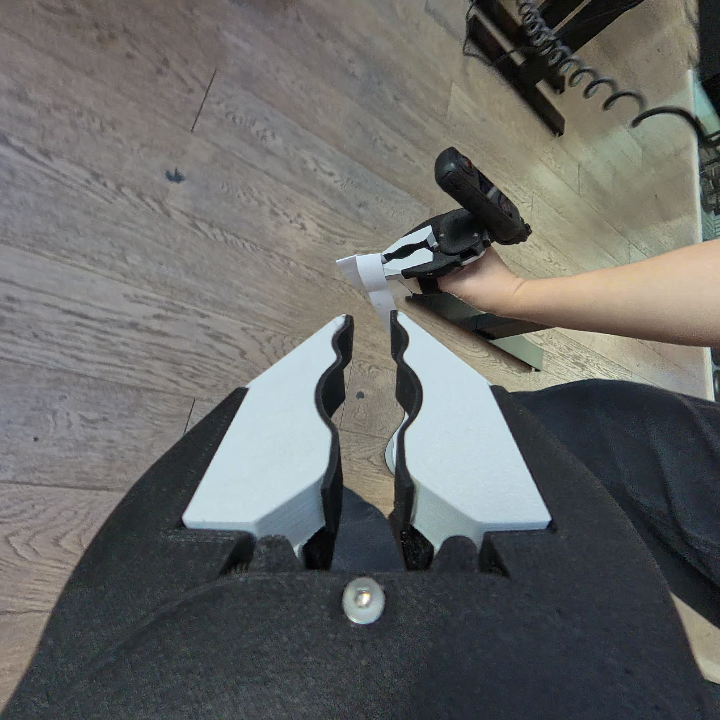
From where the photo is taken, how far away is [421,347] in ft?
0.36

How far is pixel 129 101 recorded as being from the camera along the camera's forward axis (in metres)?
0.67

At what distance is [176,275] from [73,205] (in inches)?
7.14

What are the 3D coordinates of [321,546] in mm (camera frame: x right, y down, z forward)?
(-44, 225, 445)

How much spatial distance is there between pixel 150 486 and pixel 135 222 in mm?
733

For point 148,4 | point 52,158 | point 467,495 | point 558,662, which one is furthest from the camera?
point 148,4

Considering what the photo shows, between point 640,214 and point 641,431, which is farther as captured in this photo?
point 640,214

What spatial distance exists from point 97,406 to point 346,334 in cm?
64.0

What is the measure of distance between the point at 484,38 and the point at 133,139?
1238 mm

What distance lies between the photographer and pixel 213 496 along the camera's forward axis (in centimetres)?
7.1

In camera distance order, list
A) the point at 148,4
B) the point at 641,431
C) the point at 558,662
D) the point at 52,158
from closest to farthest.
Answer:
the point at 558,662
the point at 641,431
the point at 52,158
the point at 148,4

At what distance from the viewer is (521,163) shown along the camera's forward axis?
1.28 meters

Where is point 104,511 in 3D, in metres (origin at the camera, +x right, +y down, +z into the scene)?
(-0.398, 0.235, 0.591)

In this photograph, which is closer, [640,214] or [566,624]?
[566,624]

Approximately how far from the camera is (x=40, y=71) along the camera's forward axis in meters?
0.60

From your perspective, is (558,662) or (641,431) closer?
(558,662)

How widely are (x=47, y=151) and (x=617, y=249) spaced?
78.26 inches

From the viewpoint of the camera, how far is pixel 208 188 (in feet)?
2.37

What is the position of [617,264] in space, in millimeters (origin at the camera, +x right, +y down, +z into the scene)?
(1187, -441, 1585)

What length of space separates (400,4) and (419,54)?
0.15 meters

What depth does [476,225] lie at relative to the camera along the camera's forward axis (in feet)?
1.26

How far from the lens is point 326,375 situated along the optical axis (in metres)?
0.10

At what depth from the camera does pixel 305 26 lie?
876mm
